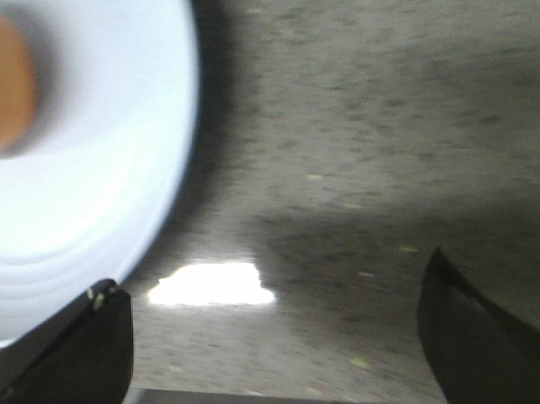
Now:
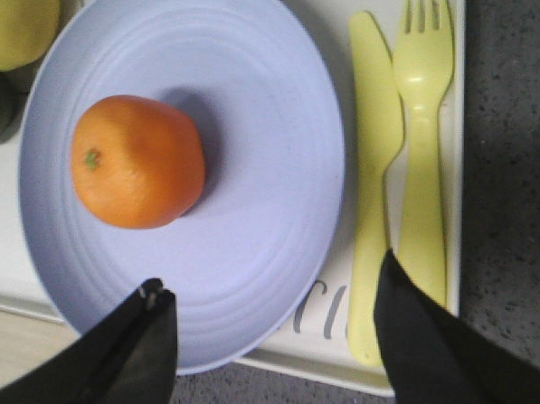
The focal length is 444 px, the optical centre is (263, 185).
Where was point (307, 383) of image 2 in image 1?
out of view
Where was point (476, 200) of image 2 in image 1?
out of view
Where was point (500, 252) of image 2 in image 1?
out of view
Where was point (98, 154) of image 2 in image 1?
out of view
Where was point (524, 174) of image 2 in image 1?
out of view
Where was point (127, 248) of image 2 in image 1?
out of view
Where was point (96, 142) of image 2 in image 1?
out of view
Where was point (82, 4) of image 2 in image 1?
out of view
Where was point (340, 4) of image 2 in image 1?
out of view
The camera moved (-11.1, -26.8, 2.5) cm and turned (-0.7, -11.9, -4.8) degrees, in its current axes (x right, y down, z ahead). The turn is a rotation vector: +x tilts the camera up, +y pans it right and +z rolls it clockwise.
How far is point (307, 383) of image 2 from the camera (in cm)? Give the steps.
In image 1: out of view, so can't triangulate
Estimated depth ≈ 23.6 cm
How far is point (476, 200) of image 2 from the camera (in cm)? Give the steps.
In image 1: out of view, so can't triangulate
Estimated depth ≈ 20.3 cm
